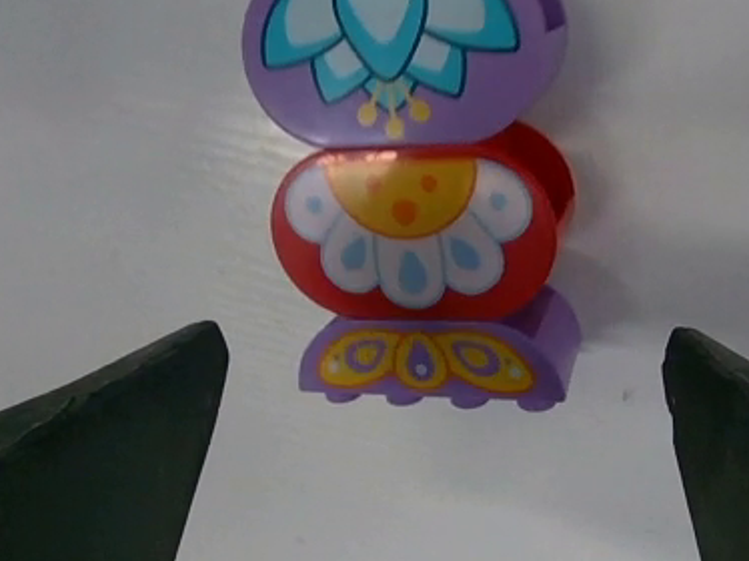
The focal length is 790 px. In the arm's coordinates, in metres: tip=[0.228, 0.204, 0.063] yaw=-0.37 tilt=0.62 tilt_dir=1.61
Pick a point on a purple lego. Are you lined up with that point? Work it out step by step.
Purple lego: at (405, 361)
Going straight down, the gripper lands at: (467, 311)
Gap right in the picture: about -0.014 m
Gap up in the picture: about -0.014 m
Picture right, in the arm's axes = (cos(yaw), sin(yaw)) = (cos(-0.37), sin(-0.37)) = (0.932, -0.362)
Picture up, in the arm's axes = (-sin(yaw), cos(yaw)) = (0.362, 0.932)
Move = gap right * picture right + gap up * picture up = -0.014 * (0.932, -0.362) + (-0.014) * (0.362, 0.932) = (-0.018, -0.008) m
Goal = tip + move = (0.228, 0.204) + (-0.018, -0.008) = (0.210, 0.196) m
Length of the move = sqrt((-0.018)^2 + (-0.008)^2) = 0.01970 m
Lined up (within 0.02 m)? 0.01970 < 0.02, so yes
